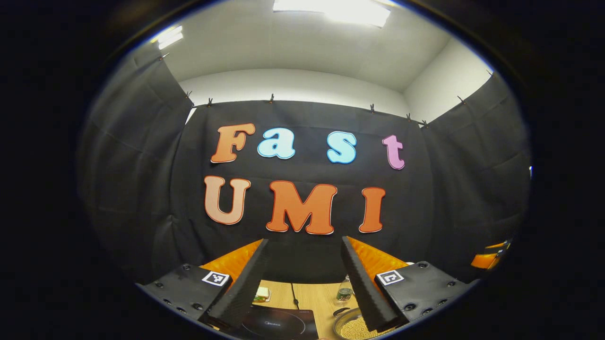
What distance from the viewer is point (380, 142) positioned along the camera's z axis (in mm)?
845

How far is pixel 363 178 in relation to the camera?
785 mm

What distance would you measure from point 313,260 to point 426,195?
776 mm

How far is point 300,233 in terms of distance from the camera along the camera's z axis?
73.4cm

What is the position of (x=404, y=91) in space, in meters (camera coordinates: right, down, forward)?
(1.967, -1.729, 2.008)

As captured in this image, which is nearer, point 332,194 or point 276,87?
point 332,194

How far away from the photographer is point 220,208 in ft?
2.472

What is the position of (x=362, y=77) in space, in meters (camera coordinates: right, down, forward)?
(1.096, -1.920, 2.057)

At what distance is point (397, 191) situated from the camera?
0.731 m

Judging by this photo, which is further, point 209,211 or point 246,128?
point 246,128

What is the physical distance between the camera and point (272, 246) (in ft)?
2.349

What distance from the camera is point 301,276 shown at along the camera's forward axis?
0.662m

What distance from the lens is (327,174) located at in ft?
2.606

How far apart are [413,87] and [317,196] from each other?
111.30 inches

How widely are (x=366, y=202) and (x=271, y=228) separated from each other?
529 millimetres

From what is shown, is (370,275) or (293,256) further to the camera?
(293,256)

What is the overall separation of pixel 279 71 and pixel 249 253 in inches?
108.93
